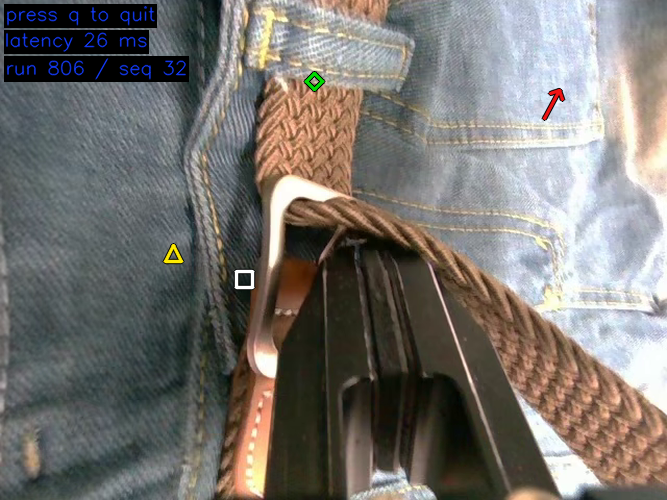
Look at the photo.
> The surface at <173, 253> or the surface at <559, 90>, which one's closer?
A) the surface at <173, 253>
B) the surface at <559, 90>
A
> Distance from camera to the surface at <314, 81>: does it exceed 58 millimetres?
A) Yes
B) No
A
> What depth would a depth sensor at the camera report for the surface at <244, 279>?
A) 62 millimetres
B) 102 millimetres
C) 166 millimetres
B
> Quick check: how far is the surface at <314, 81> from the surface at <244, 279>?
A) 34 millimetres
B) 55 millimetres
B
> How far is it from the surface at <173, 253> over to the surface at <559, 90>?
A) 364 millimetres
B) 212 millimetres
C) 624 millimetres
B
